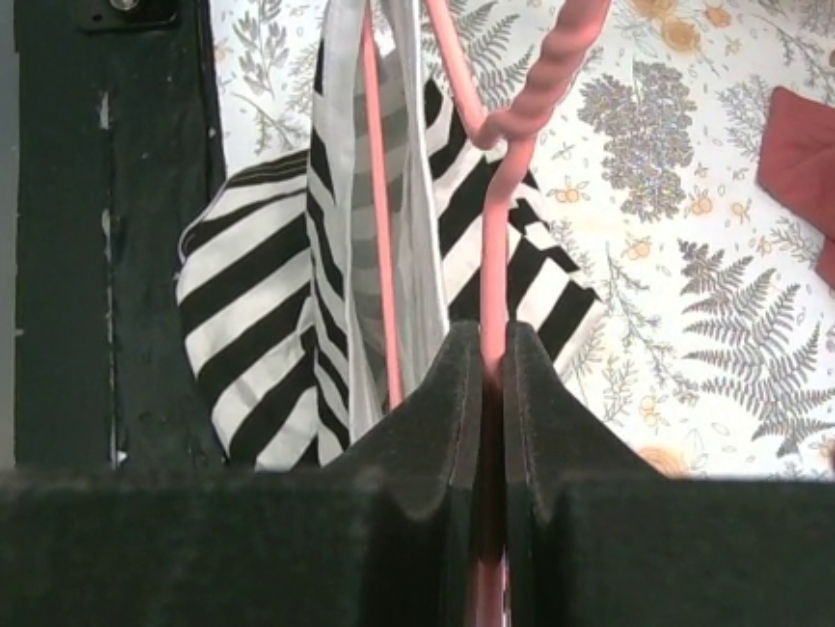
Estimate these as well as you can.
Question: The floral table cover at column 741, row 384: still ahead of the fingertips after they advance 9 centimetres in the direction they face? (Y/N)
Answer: Y.

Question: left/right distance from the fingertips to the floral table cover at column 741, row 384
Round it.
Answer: Right by 0.16 metres.

